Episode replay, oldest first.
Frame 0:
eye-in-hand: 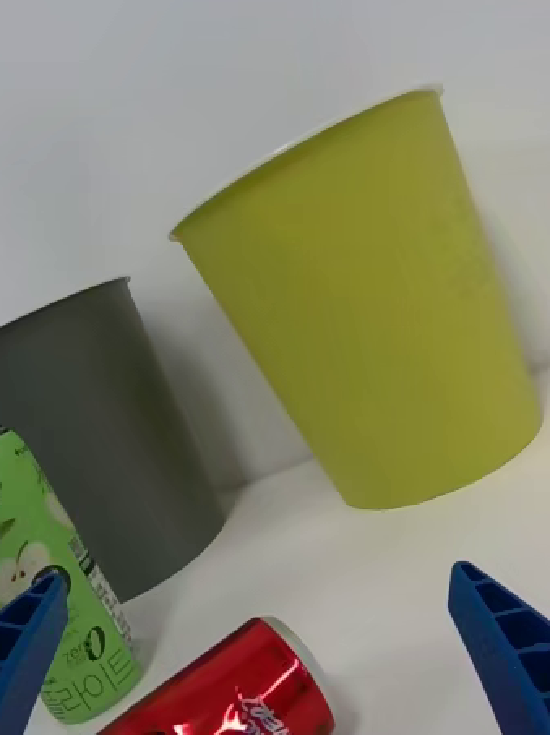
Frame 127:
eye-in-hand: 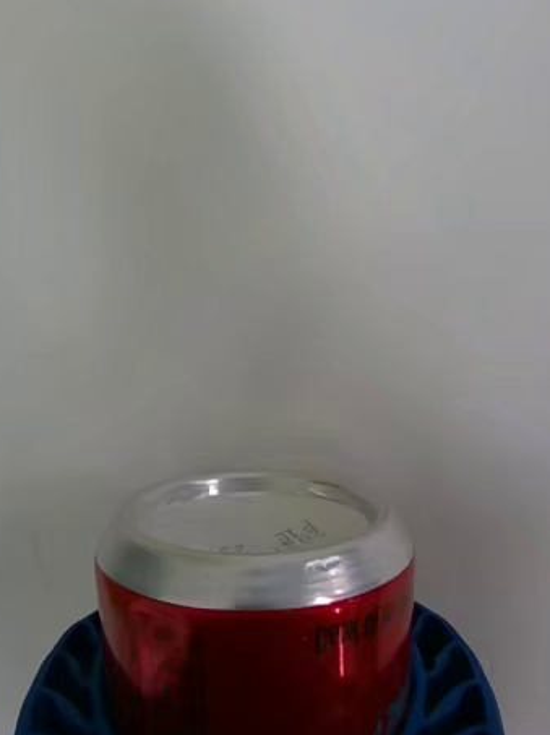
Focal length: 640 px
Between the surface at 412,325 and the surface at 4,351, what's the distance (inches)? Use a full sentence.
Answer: The straight-line distance between the surface at 412,325 and the surface at 4,351 is 3.7 inches.
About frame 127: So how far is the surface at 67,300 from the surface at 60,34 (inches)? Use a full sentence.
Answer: The straight-line distance between the surface at 67,300 and the surface at 60,34 is 2.4 inches.
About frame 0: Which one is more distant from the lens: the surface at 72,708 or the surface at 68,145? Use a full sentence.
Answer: Between the surface at 72,708 and the surface at 68,145, the object deeper in the scene is the surface at 68,145.
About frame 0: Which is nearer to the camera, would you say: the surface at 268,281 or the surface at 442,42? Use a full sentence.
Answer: Between the surface at 442,42 and the surface at 268,281, the nearer to the camera turns out to be the surface at 268,281.
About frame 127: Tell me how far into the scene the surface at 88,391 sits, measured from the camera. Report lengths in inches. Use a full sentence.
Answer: The surface at 88,391 has a depth from the camera of 5.8 inches.
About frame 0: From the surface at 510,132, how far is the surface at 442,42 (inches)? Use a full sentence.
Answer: The straight-line distance between the surface at 510,132 and the surface at 442,42 is 3.3 inches.
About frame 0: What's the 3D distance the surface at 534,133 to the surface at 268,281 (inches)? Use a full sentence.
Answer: Taking depth into account, the surface at 534,133 and the surface at 268,281 are 10.2 inches apart.
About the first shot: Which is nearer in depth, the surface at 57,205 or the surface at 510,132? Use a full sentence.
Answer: The surface at 57,205 and the surface at 510,132 differ in depth, and the closer of them is the surface at 510,132.
